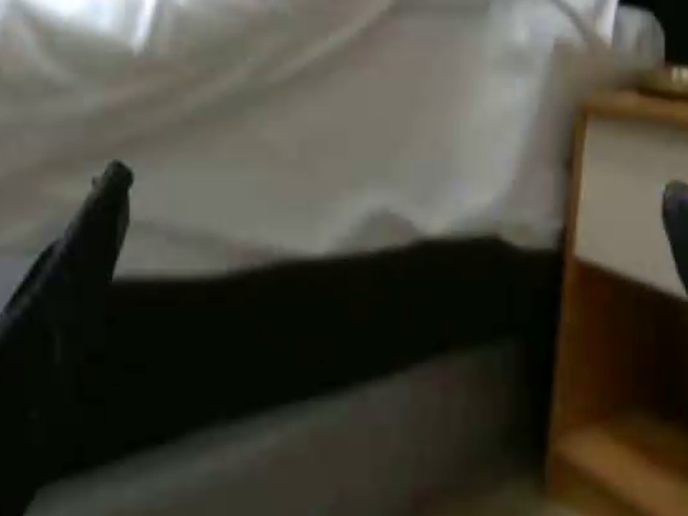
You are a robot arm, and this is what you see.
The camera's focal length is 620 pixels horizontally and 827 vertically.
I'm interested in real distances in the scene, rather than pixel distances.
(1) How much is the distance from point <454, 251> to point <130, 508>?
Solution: Just about 39.3 centimeters.
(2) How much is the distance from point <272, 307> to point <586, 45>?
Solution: Just about 45.2 centimeters.
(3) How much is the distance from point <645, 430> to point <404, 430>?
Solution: Just about 36.2 centimeters.
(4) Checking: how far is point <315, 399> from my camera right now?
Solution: It's roughly 66.5 centimeters from the lens.
